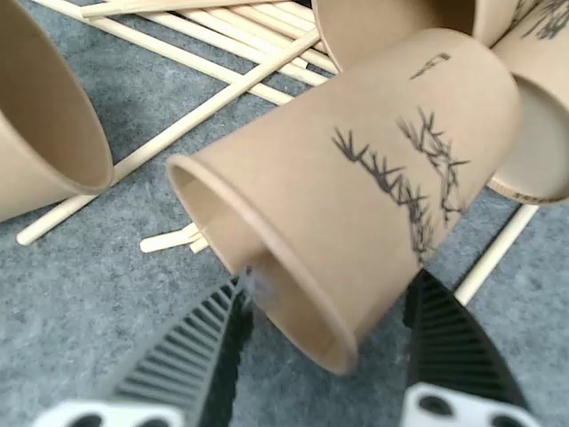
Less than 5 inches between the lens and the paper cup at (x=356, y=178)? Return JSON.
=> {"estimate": true}
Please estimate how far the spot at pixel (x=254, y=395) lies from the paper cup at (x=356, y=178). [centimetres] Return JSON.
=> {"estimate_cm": 9.7}
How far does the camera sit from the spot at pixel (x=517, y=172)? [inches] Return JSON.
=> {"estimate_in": 5.7}
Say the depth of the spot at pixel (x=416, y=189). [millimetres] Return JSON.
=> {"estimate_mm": 92}
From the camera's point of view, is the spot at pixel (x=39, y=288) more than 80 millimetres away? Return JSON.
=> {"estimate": true}
